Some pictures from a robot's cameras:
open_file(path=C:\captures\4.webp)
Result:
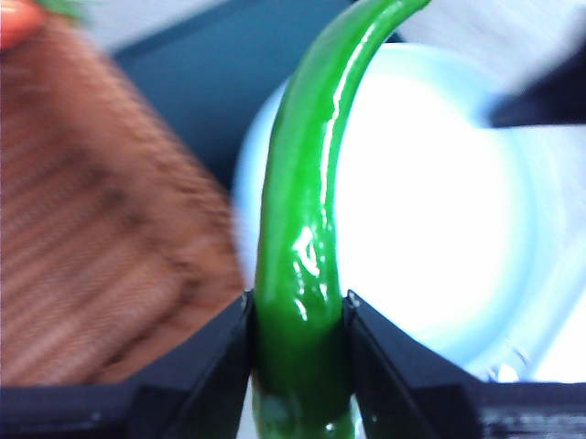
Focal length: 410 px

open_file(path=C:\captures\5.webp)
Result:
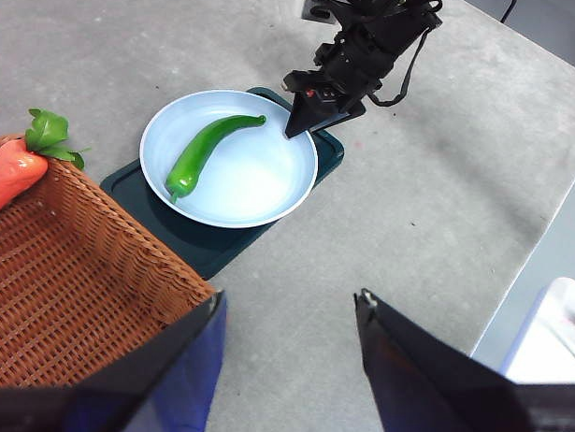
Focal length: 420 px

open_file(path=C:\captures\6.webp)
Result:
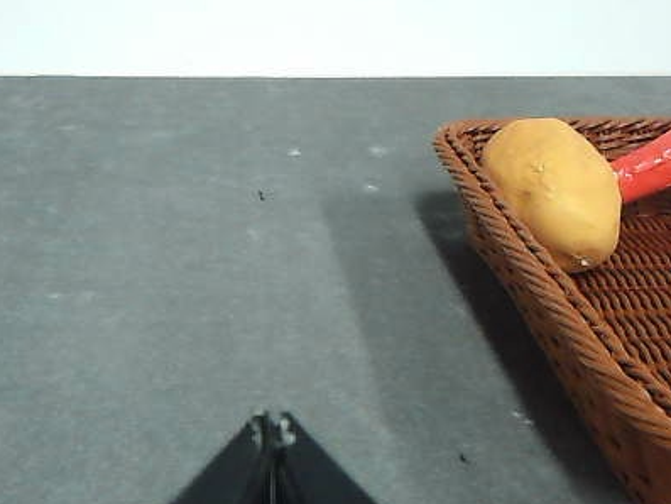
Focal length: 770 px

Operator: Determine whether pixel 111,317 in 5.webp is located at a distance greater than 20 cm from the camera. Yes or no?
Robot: yes
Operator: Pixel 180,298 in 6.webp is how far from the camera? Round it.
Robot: I'd say 39 cm.
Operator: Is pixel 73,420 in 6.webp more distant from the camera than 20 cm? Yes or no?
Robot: yes
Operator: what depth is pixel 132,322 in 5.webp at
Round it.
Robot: Estimated at 38 cm.
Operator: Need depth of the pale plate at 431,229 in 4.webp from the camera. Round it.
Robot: The camera is 25 cm from the pale plate at 431,229 in 4.webp.
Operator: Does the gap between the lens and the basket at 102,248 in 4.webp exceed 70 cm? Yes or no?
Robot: no
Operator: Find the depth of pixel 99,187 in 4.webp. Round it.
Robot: About 29 cm.
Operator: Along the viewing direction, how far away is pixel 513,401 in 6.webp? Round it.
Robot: Somewhere near 34 cm.
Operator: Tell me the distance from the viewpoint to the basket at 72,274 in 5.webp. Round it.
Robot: It's about 40 cm away.
